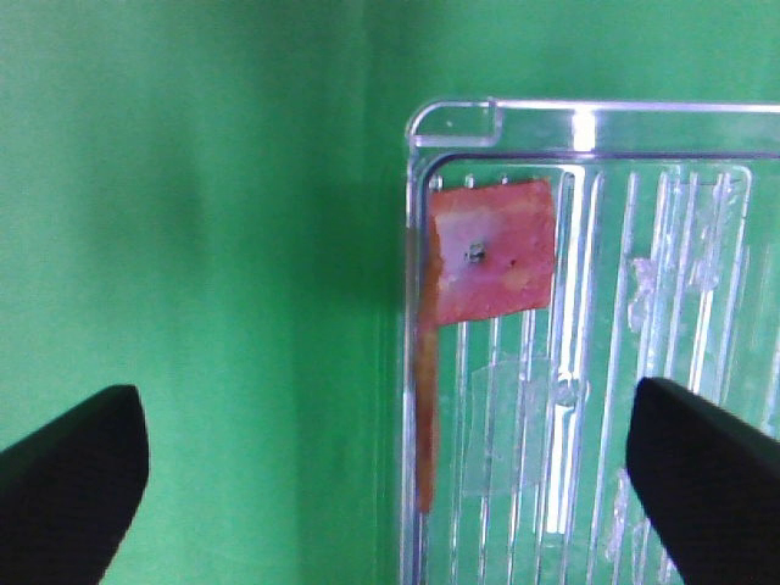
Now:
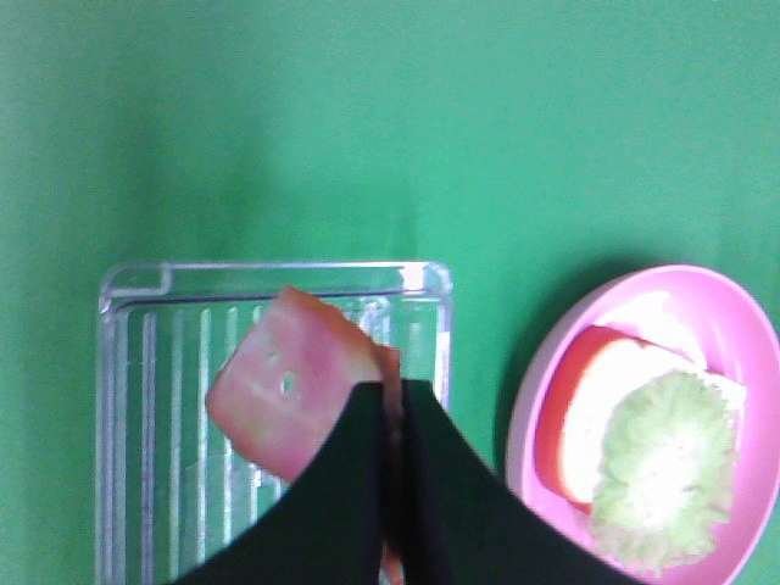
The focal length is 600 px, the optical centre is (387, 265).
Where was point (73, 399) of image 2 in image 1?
[344, 282]
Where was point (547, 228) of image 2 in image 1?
out of view
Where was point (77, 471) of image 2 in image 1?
[347, 368]
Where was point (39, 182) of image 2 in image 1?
out of view
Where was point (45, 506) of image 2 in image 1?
[312, 405]
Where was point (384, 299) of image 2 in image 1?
[743, 166]
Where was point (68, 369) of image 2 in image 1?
[339, 246]
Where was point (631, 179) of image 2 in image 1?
out of view
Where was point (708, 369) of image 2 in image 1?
out of view
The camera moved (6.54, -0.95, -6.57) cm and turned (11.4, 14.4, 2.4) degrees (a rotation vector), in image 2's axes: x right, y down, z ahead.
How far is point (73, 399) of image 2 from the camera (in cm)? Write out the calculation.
In image 1: (344, 282)
Lens distortion: small
Without the rotation = (344, 282) rotated by (-11.4, -14.4, -2.4) degrees = (186, 414)
Shift in x = 186 − 73 = 113 px
Pixels from centre = 186 − 387 = -201 px
Depth = (focal length × move right − pixels from centre × move ahead) ÷ shift = (600 × 6.54 − (-201) × (-6.57)) ÷ 113 = (3924 − 1320.57) ÷ 113 = 2603.43 ÷ 113 = 23.0 cm
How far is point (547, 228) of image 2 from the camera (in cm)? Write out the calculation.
In image 1: out of view, so can't triangulate
Estimated depth ≈ 33.4 cm
